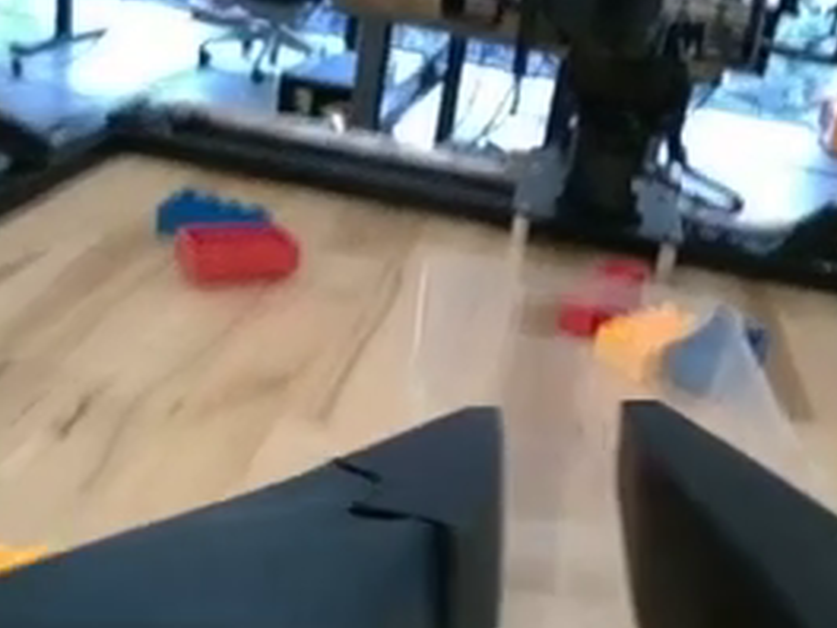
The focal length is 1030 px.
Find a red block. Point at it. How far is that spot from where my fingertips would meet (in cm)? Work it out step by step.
Where the fingertips would meet: at (559, 450), depth ≈ 11.0 cm
Red block: at (233, 255), depth ≈ 59.5 cm
Forward = object depth - fingertip depth = 59.5 - 11.0 = 48.5 cm
Right of the fingertips ≈ -14.4 cm
Down from the fingertips ≈ -2.8 cm
Distance = sqrt(forward^2 + right^2 + down^2) = sqrt(48.5^2 + (-14.4)^2 + (-2.8)^2) = 50.7 cm
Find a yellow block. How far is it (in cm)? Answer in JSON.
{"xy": [632, 340], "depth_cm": 58.7}
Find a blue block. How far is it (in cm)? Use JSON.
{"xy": [194, 207], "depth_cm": 65.5}
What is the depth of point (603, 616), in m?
0.378
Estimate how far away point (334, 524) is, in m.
0.070
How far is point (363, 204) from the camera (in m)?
0.767
